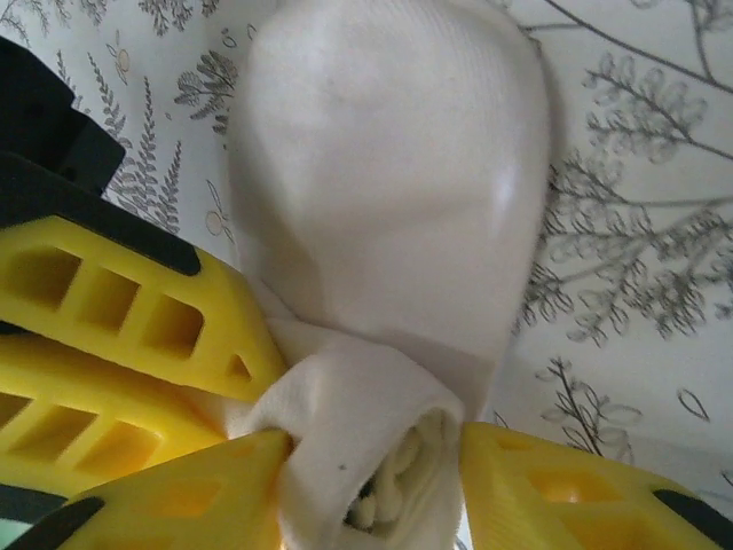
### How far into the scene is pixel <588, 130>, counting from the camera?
7.6 cm

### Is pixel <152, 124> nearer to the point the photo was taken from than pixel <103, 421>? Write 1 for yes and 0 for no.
0

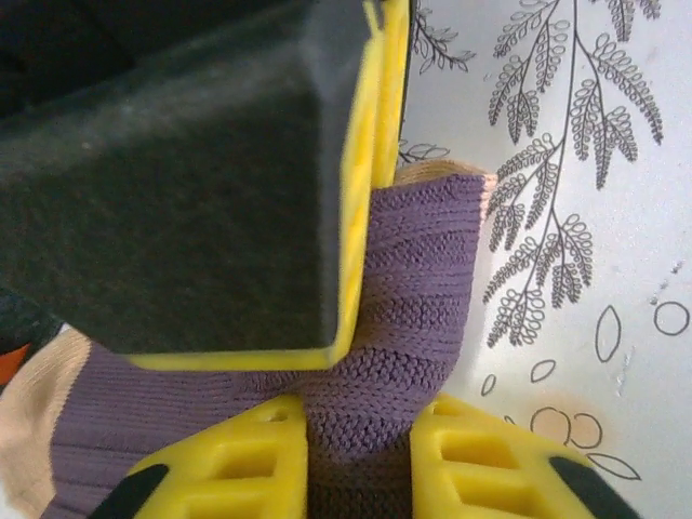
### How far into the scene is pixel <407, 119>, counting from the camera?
11.7 cm

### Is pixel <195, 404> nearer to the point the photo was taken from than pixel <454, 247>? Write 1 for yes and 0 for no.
0

